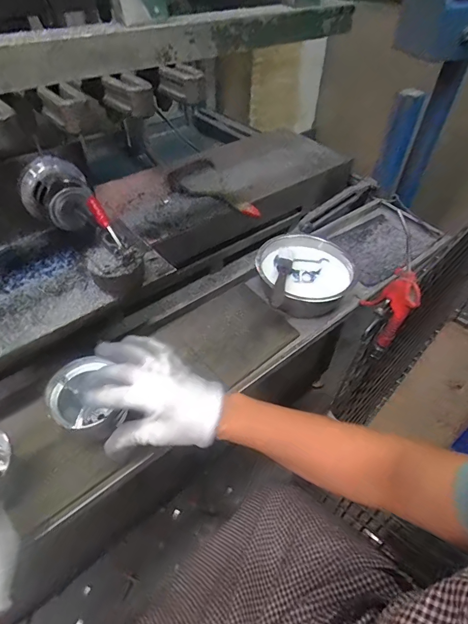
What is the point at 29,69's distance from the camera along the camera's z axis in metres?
0.329

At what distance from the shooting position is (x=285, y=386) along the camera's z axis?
1.409 metres

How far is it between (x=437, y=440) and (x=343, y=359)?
0.409 metres

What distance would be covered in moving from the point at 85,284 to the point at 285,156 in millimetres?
584

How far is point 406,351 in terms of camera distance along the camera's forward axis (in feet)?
4.579

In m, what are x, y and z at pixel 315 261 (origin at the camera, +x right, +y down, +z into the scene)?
(0.145, -0.089, 0.657)

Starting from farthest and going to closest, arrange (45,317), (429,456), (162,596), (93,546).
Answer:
1. (93,546)
2. (162,596)
3. (45,317)
4. (429,456)

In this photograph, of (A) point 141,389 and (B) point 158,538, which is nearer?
(A) point 141,389

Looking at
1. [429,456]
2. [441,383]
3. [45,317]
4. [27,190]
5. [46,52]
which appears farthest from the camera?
[441,383]

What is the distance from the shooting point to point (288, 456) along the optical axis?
0.407 metres

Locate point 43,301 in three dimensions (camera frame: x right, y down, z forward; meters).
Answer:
(-0.240, -0.014, 0.464)

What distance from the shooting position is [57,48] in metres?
0.329

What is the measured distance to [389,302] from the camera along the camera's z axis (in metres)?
0.552

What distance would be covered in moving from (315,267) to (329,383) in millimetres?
914

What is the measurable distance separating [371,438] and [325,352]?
3.243ft

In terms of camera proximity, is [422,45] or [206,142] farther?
[206,142]

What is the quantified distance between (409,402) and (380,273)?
74.7 cm

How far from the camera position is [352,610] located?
40.0 centimetres

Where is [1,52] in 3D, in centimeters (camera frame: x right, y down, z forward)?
(-19.5, -21.7, 30.9)

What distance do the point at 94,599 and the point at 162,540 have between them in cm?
21.4

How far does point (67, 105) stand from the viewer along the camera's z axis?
321 mm

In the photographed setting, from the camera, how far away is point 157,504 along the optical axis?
3.654 feet

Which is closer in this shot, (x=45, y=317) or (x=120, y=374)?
(x=120, y=374)
